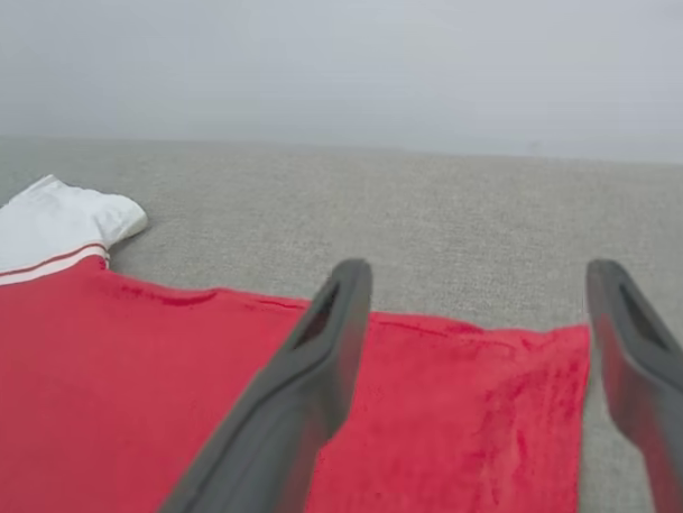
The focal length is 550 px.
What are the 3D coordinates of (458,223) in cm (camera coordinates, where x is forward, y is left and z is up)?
(34.5, -7.3, 2.1)

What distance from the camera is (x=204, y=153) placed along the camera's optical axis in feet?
1.673

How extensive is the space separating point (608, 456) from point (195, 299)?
0.229m

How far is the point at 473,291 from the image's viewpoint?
29.2 cm

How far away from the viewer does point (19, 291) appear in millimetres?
375

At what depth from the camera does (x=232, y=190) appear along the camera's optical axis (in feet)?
1.431

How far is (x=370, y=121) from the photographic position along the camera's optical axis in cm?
64.6

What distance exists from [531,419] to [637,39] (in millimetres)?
430

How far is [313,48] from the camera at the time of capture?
2.029 feet

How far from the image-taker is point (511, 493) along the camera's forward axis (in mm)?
205

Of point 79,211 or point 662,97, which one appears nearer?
point 79,211

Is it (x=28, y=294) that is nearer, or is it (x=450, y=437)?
(x=450, y=437)

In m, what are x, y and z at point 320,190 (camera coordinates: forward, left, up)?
(0.414, 0.015, 0.049)

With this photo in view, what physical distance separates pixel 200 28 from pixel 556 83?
401 millimetres

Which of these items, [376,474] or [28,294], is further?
[28,294]

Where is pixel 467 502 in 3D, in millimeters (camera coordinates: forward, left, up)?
(207, -47, -95)

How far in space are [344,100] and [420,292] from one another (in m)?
0.398

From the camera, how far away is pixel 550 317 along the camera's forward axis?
0.875 feet

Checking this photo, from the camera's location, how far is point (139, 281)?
0.350 metres

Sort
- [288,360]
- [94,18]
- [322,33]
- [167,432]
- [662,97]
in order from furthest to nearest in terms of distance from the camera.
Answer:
[94,18]
[322,33]
[662,97]
[167,432]
[288,360]

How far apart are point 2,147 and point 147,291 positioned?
1.249 feet

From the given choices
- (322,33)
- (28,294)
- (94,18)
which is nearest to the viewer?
(28,294)

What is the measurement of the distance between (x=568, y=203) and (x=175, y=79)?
0.535 metres
